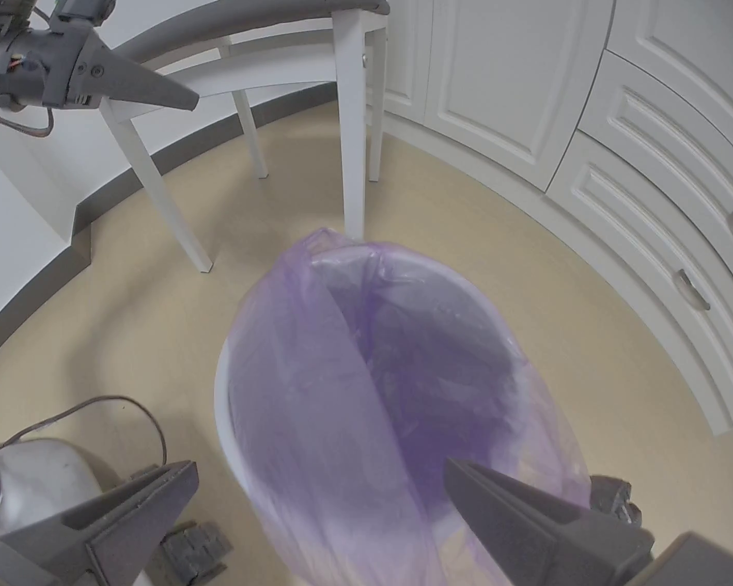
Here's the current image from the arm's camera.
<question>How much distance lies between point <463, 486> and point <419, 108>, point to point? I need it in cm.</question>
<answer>91.3 centimetres.</answer>
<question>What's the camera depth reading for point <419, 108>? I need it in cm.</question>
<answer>73.8 centimetres.</answer>
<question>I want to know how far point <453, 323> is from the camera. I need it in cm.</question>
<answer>22.3 centimetres.</answer>
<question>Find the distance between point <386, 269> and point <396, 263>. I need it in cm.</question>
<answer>1.0 centimetres.</answer>
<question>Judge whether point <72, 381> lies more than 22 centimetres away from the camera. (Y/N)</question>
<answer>Y.</answer>
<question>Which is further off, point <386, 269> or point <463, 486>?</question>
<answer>Point <386, 269>.</answer>
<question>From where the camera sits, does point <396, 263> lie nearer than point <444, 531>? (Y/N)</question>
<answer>N.</answer>
